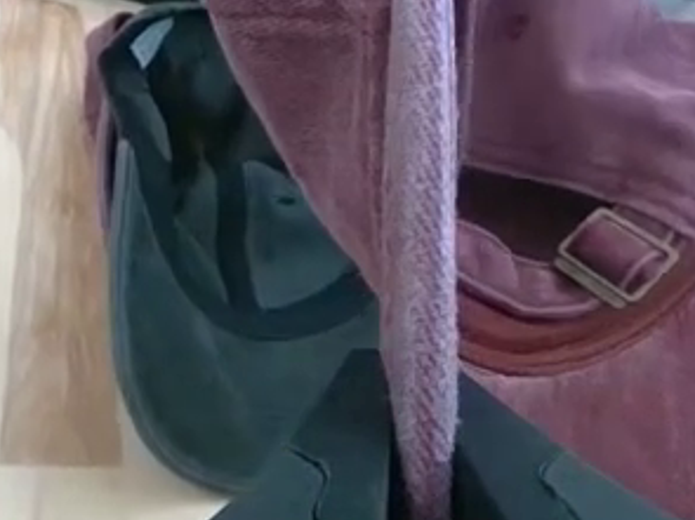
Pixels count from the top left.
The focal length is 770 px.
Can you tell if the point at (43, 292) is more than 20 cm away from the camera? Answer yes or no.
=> Yes.
